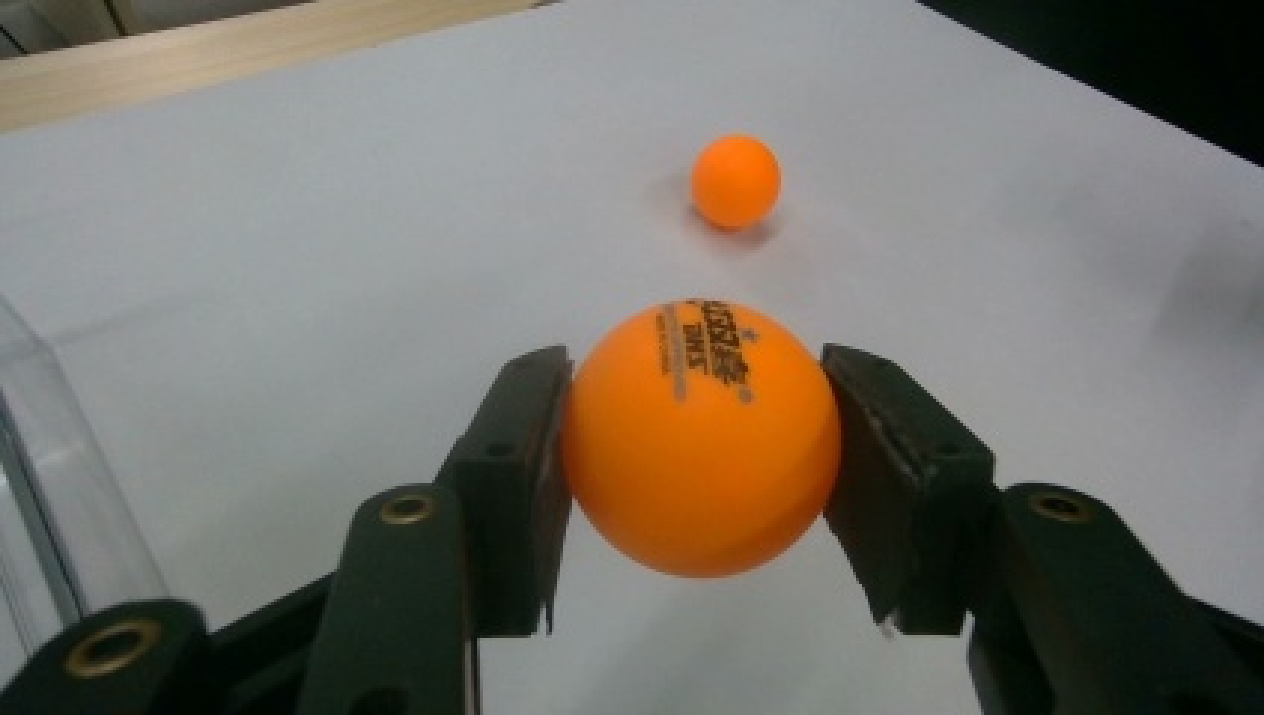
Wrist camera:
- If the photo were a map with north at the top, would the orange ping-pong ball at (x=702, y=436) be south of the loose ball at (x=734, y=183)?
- yes
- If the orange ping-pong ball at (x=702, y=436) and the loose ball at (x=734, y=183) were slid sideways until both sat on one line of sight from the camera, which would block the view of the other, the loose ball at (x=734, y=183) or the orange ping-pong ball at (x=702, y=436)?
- the orange ping-pong ball
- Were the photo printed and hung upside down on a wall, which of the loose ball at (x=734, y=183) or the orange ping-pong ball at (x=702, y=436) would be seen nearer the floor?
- the loose ball
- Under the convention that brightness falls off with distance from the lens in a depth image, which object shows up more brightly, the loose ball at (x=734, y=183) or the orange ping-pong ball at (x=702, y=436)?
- the orange ping-pong ball
